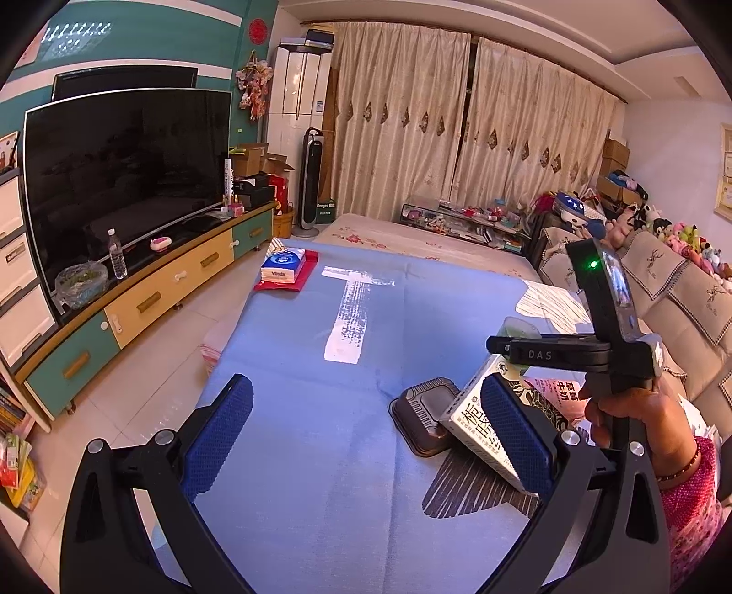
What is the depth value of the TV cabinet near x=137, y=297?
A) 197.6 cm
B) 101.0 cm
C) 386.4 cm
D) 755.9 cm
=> B
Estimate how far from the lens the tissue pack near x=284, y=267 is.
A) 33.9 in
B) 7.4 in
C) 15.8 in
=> C
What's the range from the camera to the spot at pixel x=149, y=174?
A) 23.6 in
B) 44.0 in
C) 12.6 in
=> B
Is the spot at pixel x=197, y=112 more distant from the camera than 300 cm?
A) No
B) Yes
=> A
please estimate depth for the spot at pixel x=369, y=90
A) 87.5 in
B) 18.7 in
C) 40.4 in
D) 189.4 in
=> A
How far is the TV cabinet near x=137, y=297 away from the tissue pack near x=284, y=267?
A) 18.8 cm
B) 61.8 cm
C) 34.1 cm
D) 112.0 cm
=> D
